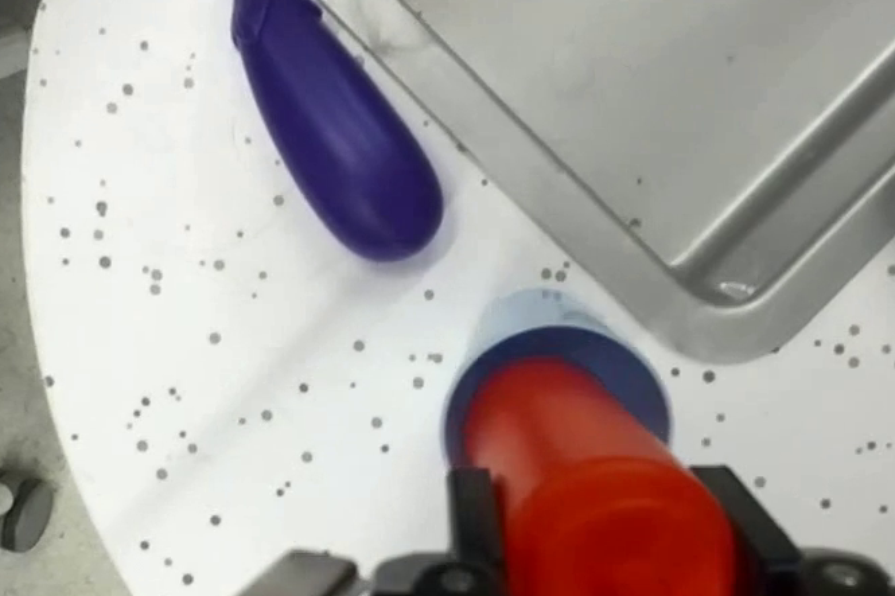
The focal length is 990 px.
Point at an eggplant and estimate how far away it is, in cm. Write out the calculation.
Position in the image: (342, 133)
Opposite edges: (272, 140), (365, 74)
Size in pixels = sqrt((365 - 272)^2 + (140 - 74)^2) = 114 px
Physical size: about 2.8 cm
Distance from the camera = focal length * physical size / size in pixels = 990 * 2.8 / 114 = 24.3 cm
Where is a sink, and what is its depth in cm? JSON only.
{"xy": [718, 100], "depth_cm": 31.6}
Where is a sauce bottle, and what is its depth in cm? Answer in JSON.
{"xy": [604, 515], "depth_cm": 13.9}
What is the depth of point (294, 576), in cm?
12.3
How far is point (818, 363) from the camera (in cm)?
26.8
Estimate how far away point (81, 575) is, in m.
0.853
